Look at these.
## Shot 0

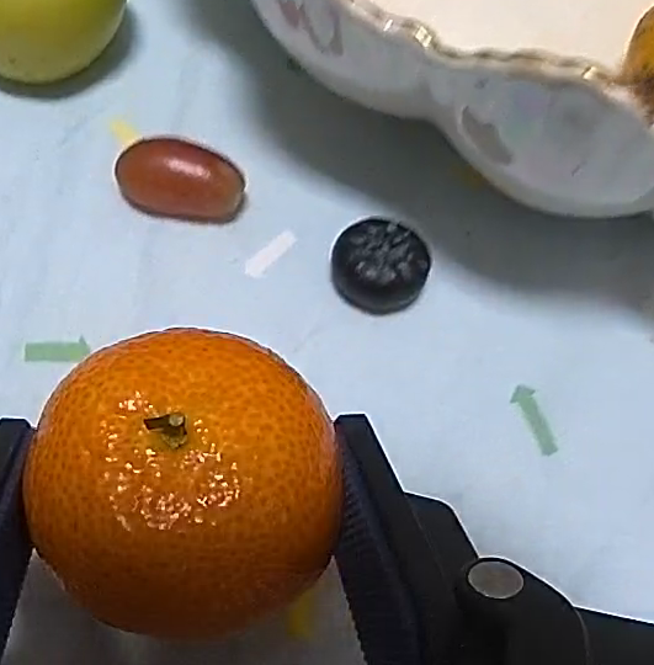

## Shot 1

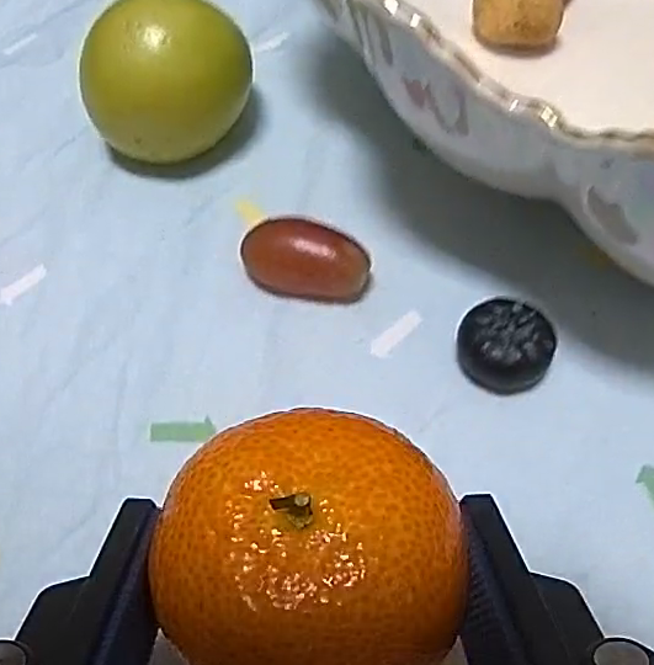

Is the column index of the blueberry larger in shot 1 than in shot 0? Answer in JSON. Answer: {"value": "yes"}
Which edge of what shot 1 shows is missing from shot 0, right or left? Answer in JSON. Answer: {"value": "left"}
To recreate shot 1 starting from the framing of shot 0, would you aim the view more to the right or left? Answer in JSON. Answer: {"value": "left"}
